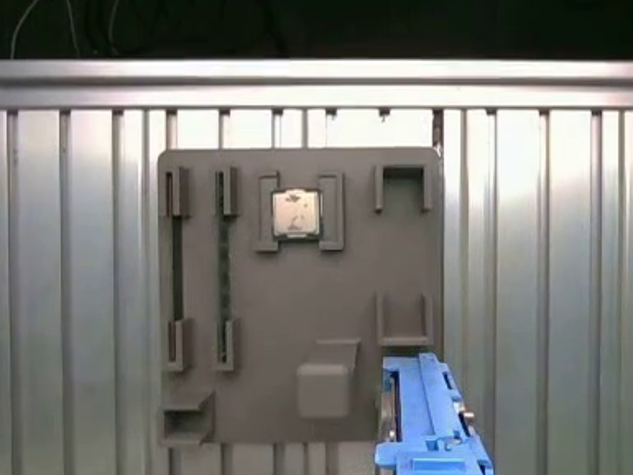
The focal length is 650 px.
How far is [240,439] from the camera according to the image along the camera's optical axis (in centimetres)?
48.4

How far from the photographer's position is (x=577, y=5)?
1250 millimetres

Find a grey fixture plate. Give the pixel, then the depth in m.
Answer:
(252, 344), 0.482 m

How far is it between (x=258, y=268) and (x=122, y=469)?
0.185 meters

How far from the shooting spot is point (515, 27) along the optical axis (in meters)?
1.264

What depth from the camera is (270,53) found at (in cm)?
131.8

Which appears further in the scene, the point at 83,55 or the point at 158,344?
the point at 83,55

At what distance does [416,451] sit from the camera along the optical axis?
0.140m

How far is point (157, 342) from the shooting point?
499 mm

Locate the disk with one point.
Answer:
[421,411]

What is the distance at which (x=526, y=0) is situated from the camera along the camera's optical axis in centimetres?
126.1

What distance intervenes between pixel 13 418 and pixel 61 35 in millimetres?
1050

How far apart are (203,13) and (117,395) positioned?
1.004 meters

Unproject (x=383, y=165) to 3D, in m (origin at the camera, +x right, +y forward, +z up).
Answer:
(0.047, 0.449, 0.050)

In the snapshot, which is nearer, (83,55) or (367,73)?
(367,73)

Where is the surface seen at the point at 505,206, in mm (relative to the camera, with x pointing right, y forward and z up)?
(140, 470, 23)

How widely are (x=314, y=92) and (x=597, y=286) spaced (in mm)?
255

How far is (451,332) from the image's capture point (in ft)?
1.555

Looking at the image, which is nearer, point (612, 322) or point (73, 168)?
point (612, 322)
